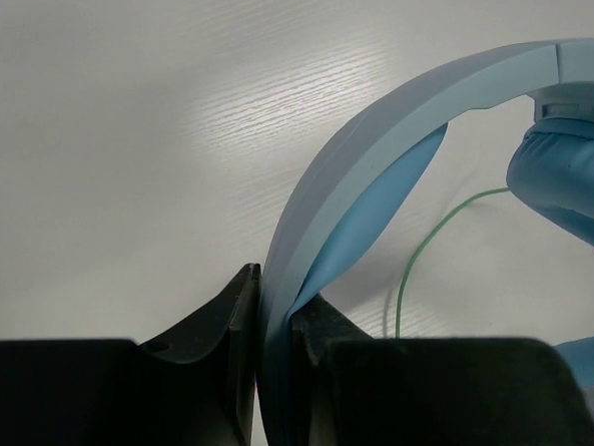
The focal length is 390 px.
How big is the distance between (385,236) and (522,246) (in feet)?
0.424

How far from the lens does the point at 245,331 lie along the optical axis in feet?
0.307

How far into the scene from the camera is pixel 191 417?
5.4cm

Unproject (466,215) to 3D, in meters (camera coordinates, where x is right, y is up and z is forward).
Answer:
(0.145, 0.006, 0.336)

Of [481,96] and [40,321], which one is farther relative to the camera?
[40,321]

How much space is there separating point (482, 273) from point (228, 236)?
218 mm

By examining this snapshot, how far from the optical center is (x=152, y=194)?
28.8 cm

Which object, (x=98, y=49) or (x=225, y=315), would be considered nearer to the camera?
(x=225, y=315)

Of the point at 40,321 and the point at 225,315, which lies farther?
the point at 40,321

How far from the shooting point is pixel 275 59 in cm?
30.7

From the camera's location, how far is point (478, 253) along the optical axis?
1.109 ft

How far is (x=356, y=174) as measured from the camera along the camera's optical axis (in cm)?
9.4

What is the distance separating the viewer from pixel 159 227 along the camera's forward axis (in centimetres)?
28.8

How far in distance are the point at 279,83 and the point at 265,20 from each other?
0.164ft

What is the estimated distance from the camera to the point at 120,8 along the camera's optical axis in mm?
286

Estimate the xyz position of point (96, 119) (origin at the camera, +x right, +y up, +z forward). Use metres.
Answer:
(-0.145, 0.075, 0.281)

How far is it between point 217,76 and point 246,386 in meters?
0.256

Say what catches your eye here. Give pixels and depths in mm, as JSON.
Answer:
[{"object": "wide headband", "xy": [368, 153], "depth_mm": 94}, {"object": "ear cup", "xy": [567, 178], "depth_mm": 121}]
